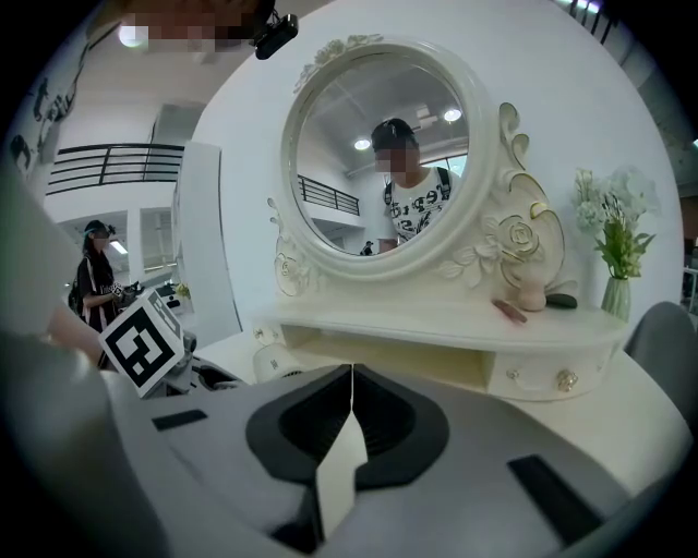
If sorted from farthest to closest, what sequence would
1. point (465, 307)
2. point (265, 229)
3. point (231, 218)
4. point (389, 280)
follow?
1. point (231, 218)
2. point (265, 229)
3. point (389, 280)
4. point (465, 307)

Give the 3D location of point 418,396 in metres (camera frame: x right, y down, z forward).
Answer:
(0.029, 0.050, 0.060)

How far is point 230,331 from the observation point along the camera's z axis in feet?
2.891

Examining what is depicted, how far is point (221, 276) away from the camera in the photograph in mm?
858

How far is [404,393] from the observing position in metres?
0.062

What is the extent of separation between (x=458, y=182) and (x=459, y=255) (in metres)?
0.117

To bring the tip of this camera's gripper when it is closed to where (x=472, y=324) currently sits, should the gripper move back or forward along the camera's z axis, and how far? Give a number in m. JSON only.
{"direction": "forward", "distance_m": 0.079}

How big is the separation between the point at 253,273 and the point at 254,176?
0.394 meters

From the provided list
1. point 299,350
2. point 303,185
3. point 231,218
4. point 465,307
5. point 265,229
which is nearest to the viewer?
point 465,307

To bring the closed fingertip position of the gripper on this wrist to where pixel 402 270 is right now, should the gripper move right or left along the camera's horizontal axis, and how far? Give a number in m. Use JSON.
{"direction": "right", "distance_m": 0.097}

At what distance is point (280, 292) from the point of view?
0.499m

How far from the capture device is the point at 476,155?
0.181m

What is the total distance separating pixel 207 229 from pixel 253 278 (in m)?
0.548

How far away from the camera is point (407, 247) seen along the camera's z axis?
268 millimetres

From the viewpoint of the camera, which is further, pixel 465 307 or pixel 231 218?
pixel 231 218

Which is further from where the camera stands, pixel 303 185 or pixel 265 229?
pixel 265 229

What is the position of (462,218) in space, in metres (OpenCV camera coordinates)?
(0.167, -0.092, 0.210)

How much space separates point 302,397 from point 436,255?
257mm

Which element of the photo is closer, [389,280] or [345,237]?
[389,280]

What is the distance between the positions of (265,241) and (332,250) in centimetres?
30.8

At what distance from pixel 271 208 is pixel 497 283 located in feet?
1.938

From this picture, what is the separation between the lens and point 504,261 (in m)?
0.190

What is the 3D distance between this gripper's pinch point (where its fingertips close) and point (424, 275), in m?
0.218

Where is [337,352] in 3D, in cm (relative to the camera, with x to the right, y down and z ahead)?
(-3.0, 16.1, 34.6)

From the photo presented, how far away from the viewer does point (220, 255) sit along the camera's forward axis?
85.1 cm

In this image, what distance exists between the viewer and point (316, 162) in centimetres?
39.1

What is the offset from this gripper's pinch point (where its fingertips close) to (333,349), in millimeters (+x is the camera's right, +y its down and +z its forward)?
(-34, 106, 254)
